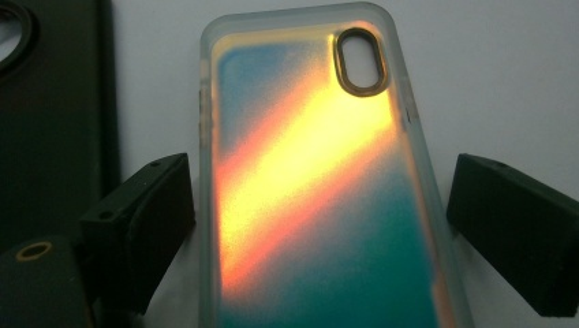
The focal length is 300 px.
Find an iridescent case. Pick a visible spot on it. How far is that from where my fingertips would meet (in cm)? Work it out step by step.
Where the fingertips would meet: at (316, 169), depth ≈ 11.2 cm
Iridescent case: at (327, 252), depth ≈ 9.5 cm
Ahead = object depth - fingertip depth = 9.5 - 11.2 = -1.7 cm
Right of the fingertips ≈ 0.2 cm
Down from the fingertips ≈ 2.6 cm
Total distance = √(ahead² + right² + down²) = √((-1.7)² + 0.2² + 2.6²) = 3.1 cm
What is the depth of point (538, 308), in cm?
6.2
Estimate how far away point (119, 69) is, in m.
0.119
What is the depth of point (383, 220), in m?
0.098
